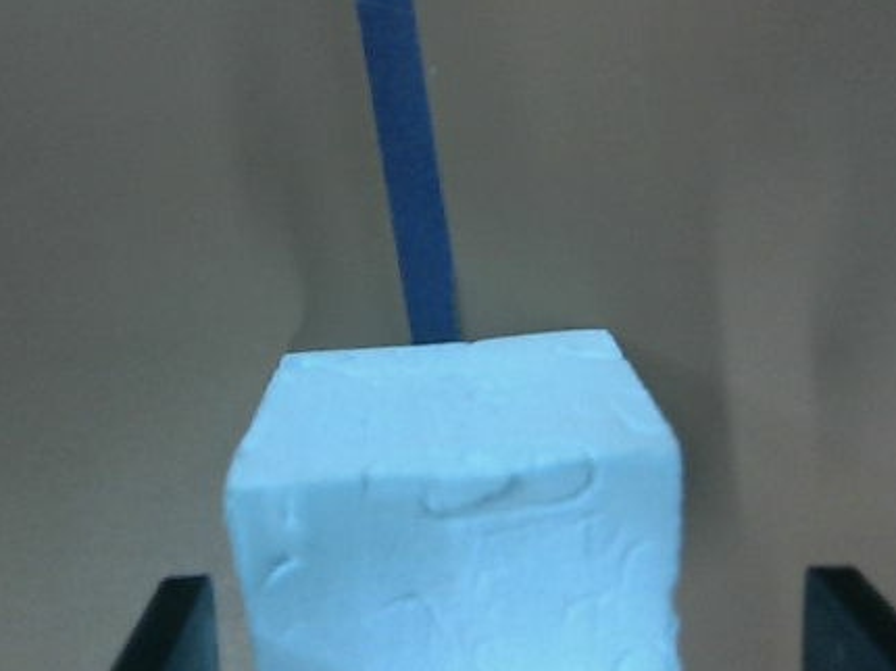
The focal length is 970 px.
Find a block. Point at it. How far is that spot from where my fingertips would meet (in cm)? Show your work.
Where the fingertips would meet: at (502, 592), depth: about 16.0 cm
Block: at (457, 513), depth: about 12.4 cm
Ahead = object depth - fingertip depth = 12.4 - 16.0 = -3.6 cm
Right of the fingertips: about -0.8 cm
Down from the fingertips: about -2.3 cm
Distance = sqrt(ahead^2 + right^2 + down^2) = sqrt((-3.6)^2 + (-0.8)^2 + (-2.3)^2) = 4.3 cm
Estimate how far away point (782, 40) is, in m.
0.171
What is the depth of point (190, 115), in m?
0.176
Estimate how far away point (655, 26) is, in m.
0.171
